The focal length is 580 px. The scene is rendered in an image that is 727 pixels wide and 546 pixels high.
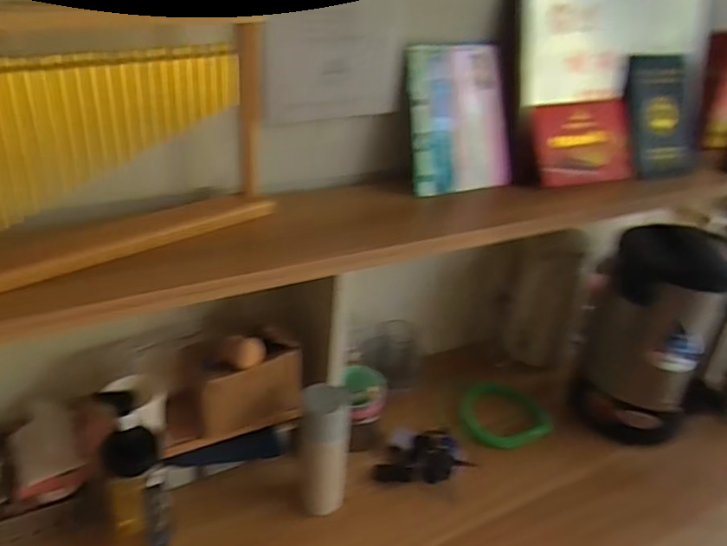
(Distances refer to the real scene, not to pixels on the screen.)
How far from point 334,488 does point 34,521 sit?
0.382 m

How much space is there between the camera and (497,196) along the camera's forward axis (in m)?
0.907

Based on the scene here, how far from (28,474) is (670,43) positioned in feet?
3.964

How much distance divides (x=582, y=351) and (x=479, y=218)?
0.314 m

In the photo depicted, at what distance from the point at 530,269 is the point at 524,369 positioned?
0.196 meters

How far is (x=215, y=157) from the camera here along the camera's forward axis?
79.9 cm

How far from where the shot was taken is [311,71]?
31.09 inches

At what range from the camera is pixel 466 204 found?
898 mm

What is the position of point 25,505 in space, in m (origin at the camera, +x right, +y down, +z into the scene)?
(-0.421, 0.290, 0.727)

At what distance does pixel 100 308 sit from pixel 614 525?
765 mm

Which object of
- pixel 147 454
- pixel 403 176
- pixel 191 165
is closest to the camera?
pixel 147 454

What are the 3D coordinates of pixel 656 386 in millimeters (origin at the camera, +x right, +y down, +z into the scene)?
(460, 179, 917)

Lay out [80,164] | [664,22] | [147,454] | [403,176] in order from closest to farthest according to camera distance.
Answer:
[80,164], [147,454], [403,176], [664,22]

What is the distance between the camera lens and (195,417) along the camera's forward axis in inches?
30.23

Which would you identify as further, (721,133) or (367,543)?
(721,133)

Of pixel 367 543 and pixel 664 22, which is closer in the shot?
pixel 367 543

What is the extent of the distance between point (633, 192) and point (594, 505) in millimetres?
519

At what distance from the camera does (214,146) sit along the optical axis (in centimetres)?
78.9

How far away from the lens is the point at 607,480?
841mm

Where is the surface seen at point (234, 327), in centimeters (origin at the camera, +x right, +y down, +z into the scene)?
(-19.4, 8.2, 88.2)

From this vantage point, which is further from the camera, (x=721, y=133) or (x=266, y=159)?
(x=721, y=133)

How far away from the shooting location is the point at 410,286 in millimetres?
1071

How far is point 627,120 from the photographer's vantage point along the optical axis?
98.7 cm
